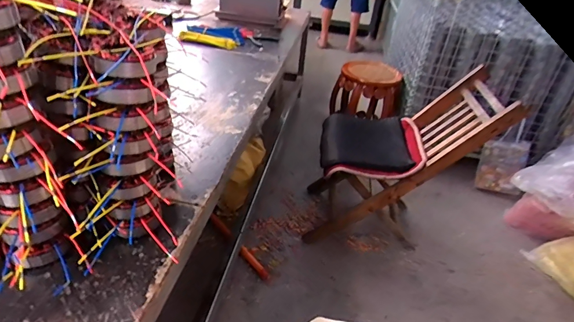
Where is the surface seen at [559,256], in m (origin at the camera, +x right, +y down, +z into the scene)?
(0.947, 0.333, 1.303)

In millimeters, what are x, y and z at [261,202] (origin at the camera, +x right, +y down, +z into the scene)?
(-99, 164, 1467)

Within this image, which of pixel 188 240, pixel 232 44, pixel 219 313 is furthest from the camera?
pixel 232 44

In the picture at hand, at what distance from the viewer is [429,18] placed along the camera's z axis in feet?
4.423

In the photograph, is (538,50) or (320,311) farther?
(538,50)

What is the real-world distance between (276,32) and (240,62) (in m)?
0.469

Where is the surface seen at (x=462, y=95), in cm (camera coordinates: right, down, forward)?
(59.1, -22.2, 126.6)

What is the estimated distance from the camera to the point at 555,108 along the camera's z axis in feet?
5.278

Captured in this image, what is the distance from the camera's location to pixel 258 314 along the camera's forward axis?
114.0 centimetres

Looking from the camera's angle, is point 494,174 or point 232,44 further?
point 494,174

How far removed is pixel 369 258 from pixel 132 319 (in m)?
0.966

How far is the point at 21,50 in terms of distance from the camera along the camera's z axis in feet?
1.534

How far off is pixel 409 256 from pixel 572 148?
2.372 ft

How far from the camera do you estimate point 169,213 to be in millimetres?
688

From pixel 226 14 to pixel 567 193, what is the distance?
1.541 m

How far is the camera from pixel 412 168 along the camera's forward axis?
3.873 ft

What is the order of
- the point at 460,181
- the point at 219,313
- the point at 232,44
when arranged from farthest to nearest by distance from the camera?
the point at 460,181 > the point at 232,44 > the point at 219,313

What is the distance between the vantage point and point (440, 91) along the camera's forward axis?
5.089 ft

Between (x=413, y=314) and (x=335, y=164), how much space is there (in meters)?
0.526

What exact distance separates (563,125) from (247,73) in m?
1.411

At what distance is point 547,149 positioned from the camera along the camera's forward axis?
1720 mm

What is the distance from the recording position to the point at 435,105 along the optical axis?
1408mm

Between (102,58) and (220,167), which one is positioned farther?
(220,167)
